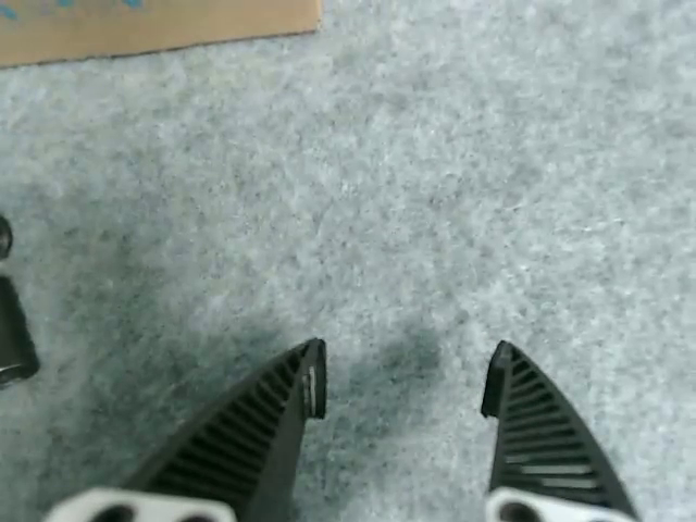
Using depth, how far is the dark sleeve near [10, 340] from point [45, 339]?
0.011 meters.
Depth check: is point [310, 164] in front of point [367, 501] from the camera's point of view? Write 1 for yes and 0 for no.
0
I'd like the distance from the camera to point [456, 472].
0.139 meters.
